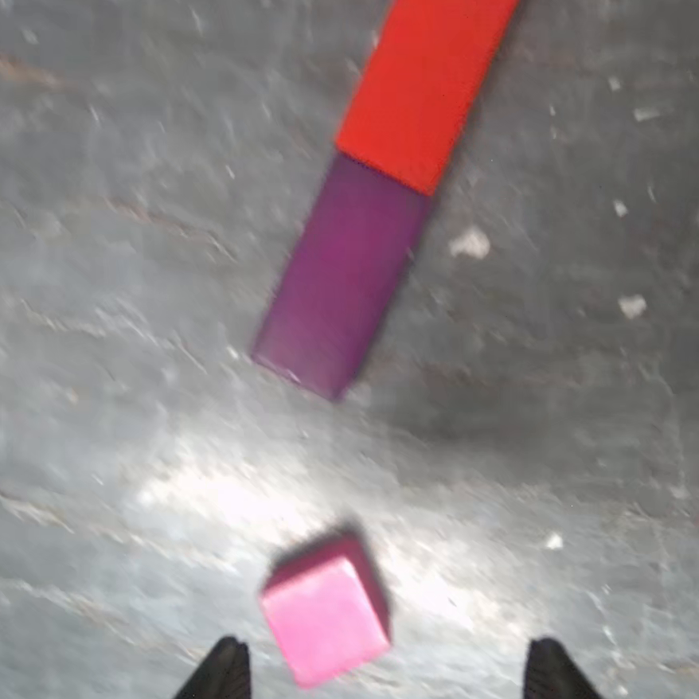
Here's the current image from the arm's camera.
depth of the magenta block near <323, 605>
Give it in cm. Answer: approx. 15.7 centimeters
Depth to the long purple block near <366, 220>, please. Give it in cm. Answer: approx. 14.9 centimeters
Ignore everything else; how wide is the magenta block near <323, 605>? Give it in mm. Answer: approx. 33 millimeters
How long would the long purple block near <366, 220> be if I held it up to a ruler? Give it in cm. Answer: approx. 5.9 centimeters
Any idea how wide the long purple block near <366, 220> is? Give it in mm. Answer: approx. 30 millimeters
